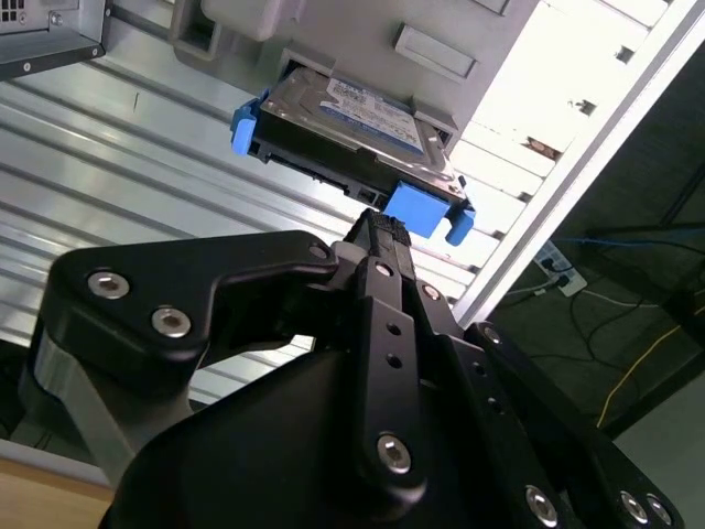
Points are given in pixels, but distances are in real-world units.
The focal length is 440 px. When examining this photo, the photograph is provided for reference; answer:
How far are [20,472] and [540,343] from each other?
1457mm

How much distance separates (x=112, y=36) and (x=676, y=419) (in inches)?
74.52

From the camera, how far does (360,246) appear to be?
156mm

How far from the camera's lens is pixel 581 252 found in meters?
1.30

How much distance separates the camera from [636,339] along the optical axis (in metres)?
1.47

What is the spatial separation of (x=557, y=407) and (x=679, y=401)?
184.1cm

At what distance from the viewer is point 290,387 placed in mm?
79

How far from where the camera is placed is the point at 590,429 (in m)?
0.10

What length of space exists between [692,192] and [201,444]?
58.71 inches

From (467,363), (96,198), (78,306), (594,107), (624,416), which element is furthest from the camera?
(624,416)

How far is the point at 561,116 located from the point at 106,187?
0.38 meters

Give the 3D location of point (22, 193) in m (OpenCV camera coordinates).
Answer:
(-0.290, -0.060, 0.381)

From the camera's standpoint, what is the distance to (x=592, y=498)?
0.09 meters

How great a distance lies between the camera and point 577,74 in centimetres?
31.3

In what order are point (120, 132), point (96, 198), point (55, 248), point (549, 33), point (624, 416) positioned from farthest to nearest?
point (624, 416) → point (55, 248) → point (96, 198) → point (120, 132) → point (549, 33)

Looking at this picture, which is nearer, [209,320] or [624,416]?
[209,320]

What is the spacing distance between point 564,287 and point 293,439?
1469 millimetres

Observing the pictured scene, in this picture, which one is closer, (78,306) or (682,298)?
(78,306)

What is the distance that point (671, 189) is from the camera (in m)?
1.18

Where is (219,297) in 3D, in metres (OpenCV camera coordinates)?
(-0.027, 0.007, 0.090)

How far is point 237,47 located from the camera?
30.7 centimetres

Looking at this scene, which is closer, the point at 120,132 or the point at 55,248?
the point at 120,132

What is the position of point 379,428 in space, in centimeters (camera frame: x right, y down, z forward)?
(0.4, 2.6, 6.9)
